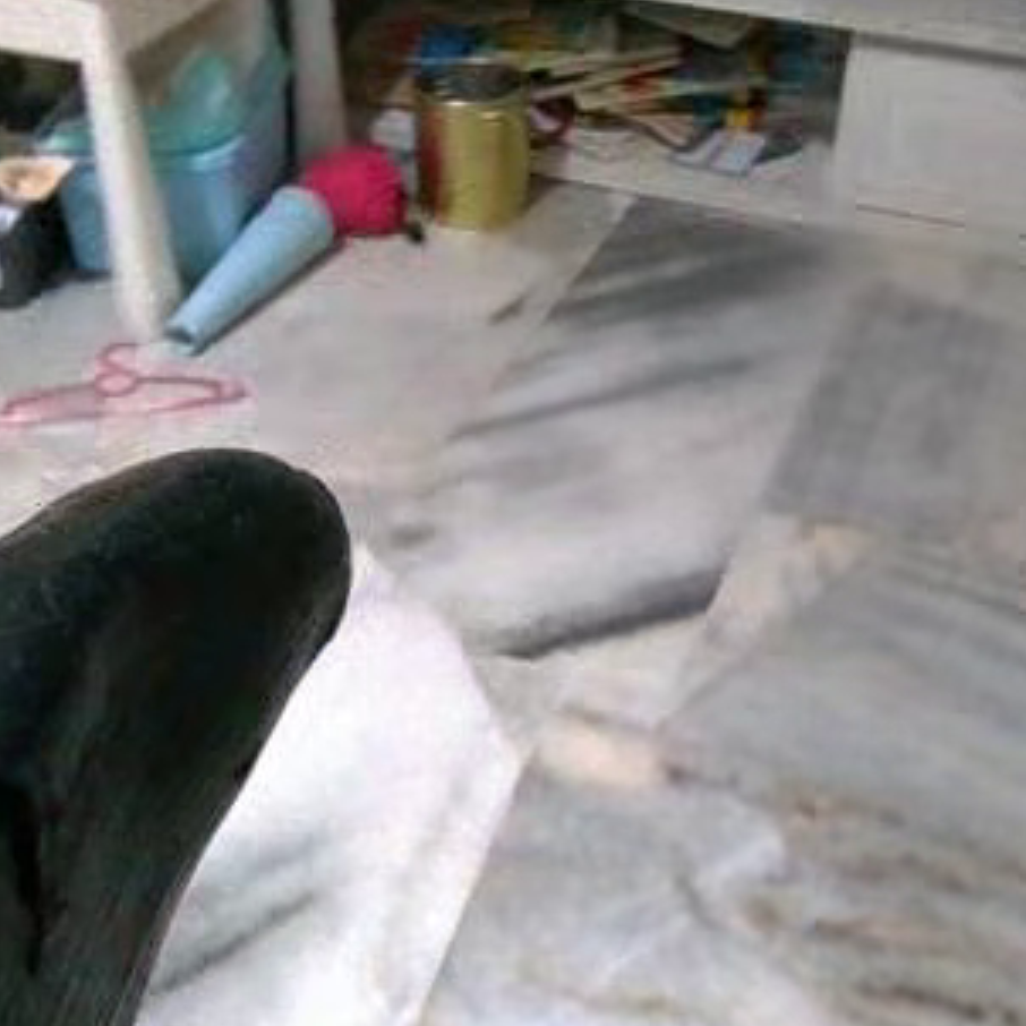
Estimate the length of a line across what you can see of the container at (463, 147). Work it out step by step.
Actual size ≈ 12.3 cm
Edges: (419, 147), (528, 147)
Size in pixels = 528 - 419 = 109 px
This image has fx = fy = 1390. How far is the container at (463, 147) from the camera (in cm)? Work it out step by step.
Depth = focal length · actual size / size in pixels = 1390 · 12.3 / 109 = 156.9 cm
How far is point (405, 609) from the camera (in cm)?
111.8
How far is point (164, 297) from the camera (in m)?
1.406
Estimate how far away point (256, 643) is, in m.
0.091
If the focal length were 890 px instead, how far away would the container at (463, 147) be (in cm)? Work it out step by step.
Depth = focal length · actual size / size in pixels = 890 · 12.3 / 109 = 100.4 cm
